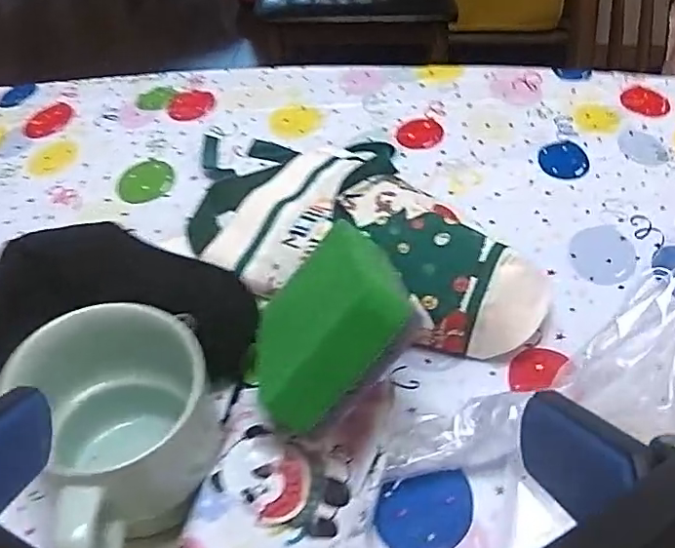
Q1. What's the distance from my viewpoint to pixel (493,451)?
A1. About 0.302 m.

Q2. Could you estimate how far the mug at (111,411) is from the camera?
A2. About 0.317 m.

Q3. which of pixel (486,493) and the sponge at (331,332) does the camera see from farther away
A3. Pixel (486,493).

